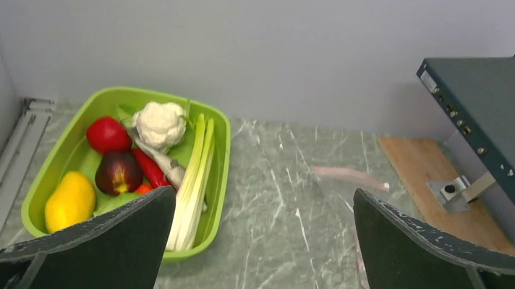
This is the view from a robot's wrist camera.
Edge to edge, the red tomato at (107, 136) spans 6 centimeters.
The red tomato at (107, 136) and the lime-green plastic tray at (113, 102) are 11 centimeters apart.
